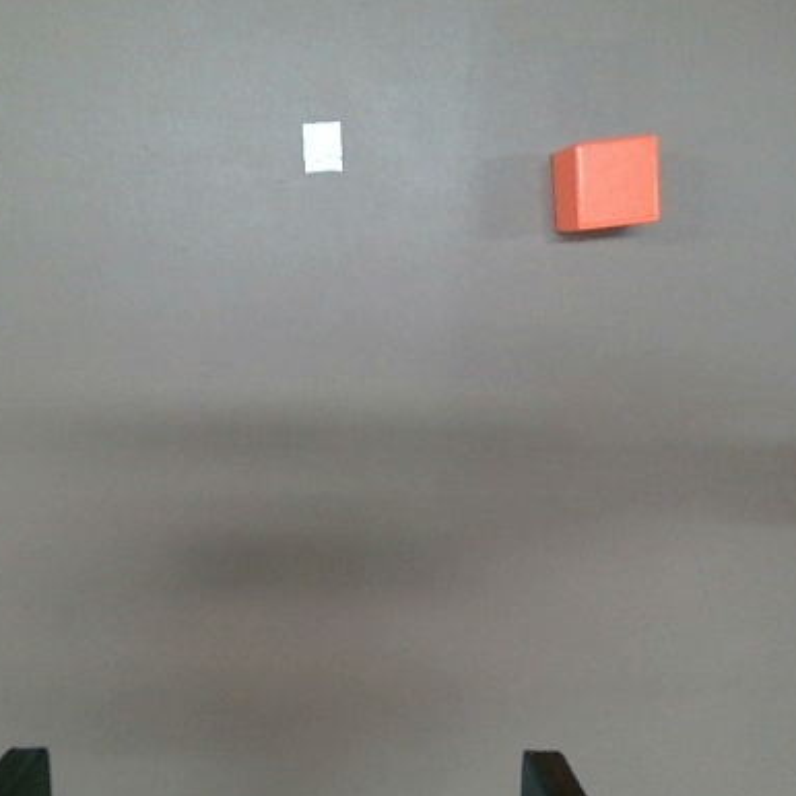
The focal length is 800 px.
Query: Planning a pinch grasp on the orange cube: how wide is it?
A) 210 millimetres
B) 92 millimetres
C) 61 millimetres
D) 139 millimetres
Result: C
